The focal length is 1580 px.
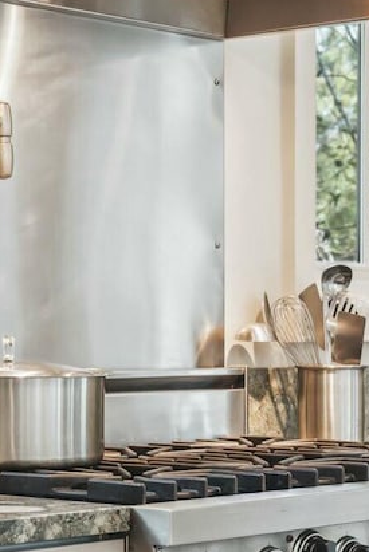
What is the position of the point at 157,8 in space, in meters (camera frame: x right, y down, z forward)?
(-0.05, -0.49, 2.93)

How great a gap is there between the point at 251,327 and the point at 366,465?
768 millimetres

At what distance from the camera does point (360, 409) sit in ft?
9.99

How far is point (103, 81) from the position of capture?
284cm

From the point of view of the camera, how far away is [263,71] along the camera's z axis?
3.16m

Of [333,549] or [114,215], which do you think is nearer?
[333,549]

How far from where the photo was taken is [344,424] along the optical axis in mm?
3008

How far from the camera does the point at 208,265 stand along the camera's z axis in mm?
3010

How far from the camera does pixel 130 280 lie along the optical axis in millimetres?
2866

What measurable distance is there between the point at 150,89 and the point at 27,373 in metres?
0.86

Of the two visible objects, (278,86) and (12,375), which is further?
(278,86)

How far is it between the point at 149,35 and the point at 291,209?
1.58 ft

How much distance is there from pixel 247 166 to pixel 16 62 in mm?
608

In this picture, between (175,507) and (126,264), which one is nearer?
(175,507)

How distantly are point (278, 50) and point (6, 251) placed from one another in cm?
83

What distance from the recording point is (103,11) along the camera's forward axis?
2831 mm

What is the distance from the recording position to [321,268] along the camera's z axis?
3299 millimetres

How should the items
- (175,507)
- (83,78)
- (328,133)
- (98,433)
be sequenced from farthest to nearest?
(328,133), (83,78), (98,433), (175,507)

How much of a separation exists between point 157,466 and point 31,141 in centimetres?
68

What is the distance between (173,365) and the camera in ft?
9.59

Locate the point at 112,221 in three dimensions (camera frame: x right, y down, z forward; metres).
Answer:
(-0.13, -0.10, 2.84)

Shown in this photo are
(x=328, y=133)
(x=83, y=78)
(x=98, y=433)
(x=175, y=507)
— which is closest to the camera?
(x=175, y=507)

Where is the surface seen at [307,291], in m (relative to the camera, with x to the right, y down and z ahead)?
(0.24, 0.03, 3.09)
